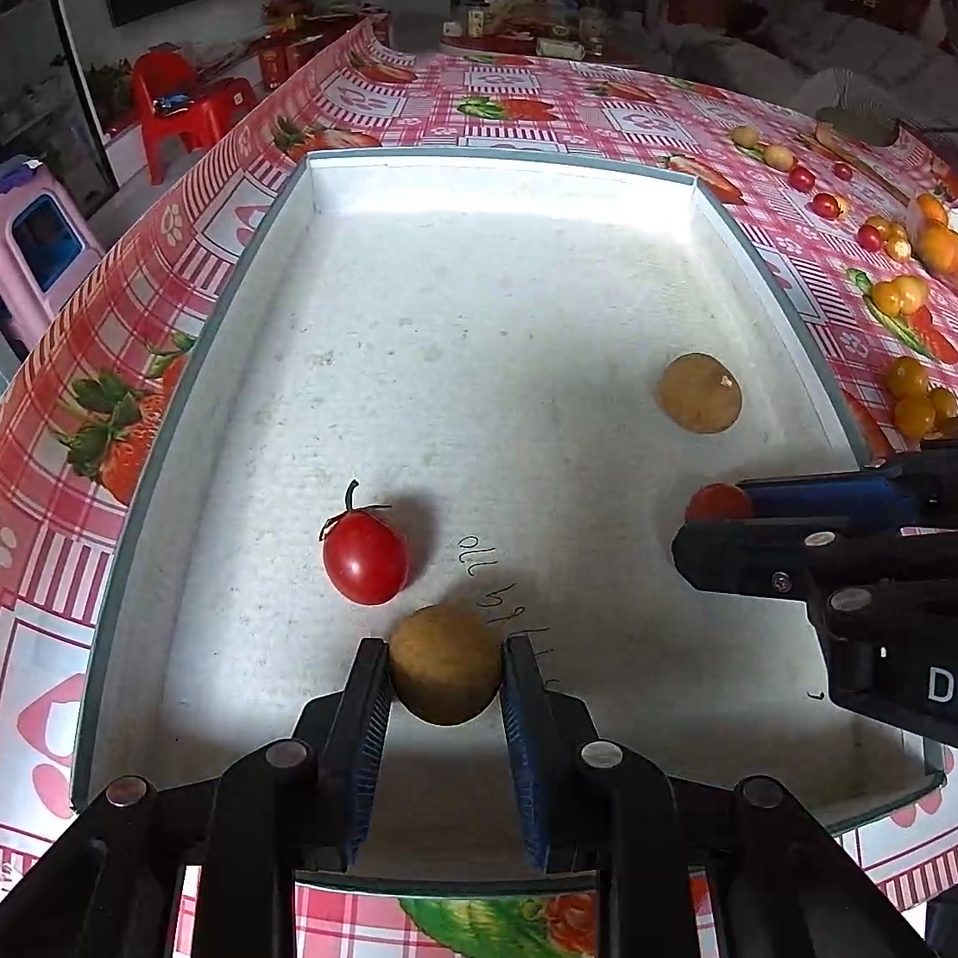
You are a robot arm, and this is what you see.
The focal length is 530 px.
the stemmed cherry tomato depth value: 12.5 cm.
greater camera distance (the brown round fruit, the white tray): The white tray.
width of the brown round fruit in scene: 2.4 cm.
